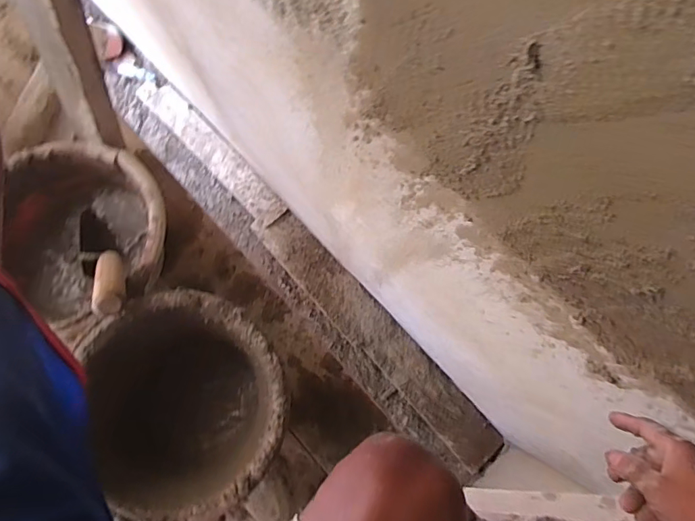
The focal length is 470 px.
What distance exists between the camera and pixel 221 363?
67.7 centimetres

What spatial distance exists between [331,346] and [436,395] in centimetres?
63.2

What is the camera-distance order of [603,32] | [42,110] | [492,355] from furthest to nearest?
[492,355] → [42,110] → [603,32]

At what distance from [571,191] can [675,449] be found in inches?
10.25

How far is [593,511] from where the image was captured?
0.819 m

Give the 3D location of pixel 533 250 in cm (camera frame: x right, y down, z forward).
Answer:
(26.6, -1.5, 67.3)

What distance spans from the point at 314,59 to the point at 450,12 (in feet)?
1.315

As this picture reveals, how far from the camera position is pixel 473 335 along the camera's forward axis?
1400 mm

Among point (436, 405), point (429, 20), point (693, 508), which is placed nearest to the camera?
point (693, 508)

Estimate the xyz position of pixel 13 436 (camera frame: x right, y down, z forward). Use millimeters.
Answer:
(-145, 76, 204)

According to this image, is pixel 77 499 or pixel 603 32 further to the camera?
pixel 603 32

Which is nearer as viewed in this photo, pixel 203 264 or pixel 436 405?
pixel 203 264

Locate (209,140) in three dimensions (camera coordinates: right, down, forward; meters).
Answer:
(-0.825, -0.714, 2.752)

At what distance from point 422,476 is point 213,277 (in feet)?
1.611

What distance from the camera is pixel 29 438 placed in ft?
0.693

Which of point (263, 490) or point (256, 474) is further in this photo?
point (263, 490)

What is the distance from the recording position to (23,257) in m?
0.660

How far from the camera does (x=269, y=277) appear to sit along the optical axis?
2774mm

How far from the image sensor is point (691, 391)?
0.610 metres

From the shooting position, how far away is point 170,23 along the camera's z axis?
159.4 centimetres

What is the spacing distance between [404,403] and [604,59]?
245.8 centimetres

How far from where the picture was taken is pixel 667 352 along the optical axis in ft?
1.938

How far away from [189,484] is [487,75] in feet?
2.139
